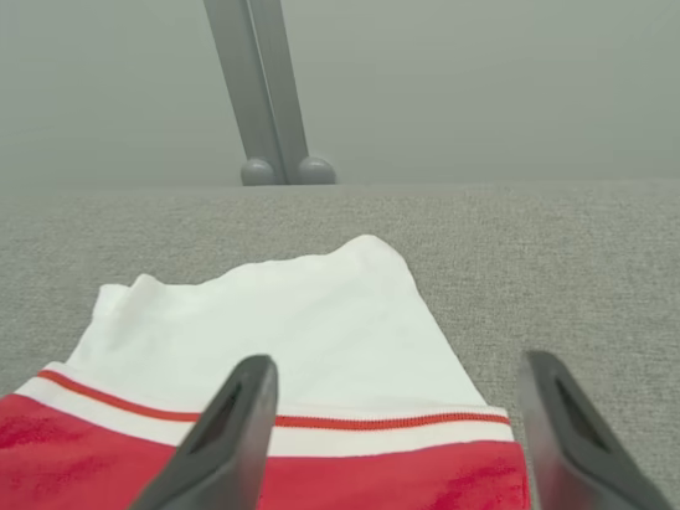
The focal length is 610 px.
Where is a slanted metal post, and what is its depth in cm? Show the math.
Pixel: (243, 29)
Endpoints: (213, 40), (284, 23)
Size in pixels = √((284 - 213)² + (40 - 23)²) = 73 px
True size ≈ 7.3 cm
Distance from the camera = focal length · true size / size in pixels = 610 · 7.3 / 73 = 61.0 cm
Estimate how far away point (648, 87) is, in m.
0.55
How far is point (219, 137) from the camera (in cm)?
66.2
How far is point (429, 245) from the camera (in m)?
0.28
